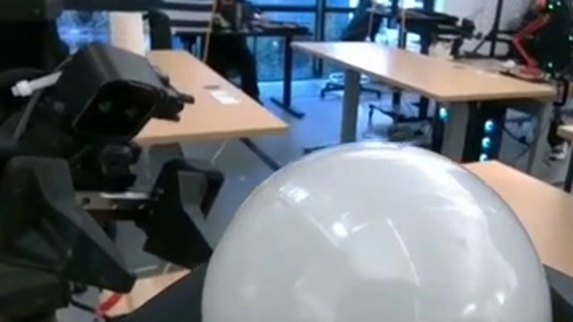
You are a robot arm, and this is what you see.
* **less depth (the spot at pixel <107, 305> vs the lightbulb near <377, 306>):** lightbulb near <377, 306>
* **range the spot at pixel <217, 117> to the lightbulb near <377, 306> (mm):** 1927
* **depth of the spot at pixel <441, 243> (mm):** 75
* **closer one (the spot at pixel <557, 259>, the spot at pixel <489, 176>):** spot at pixel <557, 259>
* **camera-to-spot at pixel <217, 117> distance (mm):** 1972
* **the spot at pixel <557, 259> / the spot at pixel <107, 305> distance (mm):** 802
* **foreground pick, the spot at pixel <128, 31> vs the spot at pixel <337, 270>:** spot at pixel <337, 270>
